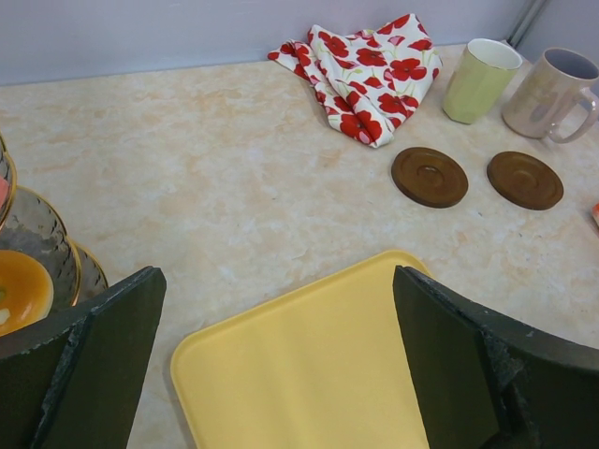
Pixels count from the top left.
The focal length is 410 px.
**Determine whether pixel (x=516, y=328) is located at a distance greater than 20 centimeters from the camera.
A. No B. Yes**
A

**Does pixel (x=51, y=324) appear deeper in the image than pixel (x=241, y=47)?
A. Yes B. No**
B

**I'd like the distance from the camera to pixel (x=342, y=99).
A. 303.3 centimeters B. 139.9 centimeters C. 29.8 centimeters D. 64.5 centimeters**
D

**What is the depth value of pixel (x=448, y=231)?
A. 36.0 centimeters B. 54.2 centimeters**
B

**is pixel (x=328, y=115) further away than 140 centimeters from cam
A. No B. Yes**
A

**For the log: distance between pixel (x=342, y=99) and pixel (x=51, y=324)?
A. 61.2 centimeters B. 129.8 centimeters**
A

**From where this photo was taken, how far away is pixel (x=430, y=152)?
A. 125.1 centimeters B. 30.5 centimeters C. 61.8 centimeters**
C

